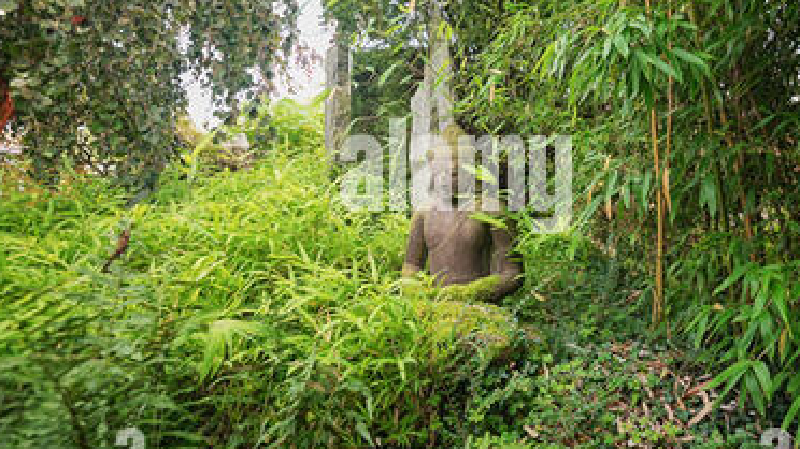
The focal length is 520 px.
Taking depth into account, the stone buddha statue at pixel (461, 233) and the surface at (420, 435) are 1.00 m apart.
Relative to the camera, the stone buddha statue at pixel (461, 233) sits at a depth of 2.56 m.
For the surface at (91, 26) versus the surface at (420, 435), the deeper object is the surface at (91, 26).
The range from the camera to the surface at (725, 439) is 1.84 m.
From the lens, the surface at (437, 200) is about 2.59 m away.
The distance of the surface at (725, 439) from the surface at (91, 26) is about 3.32 m.
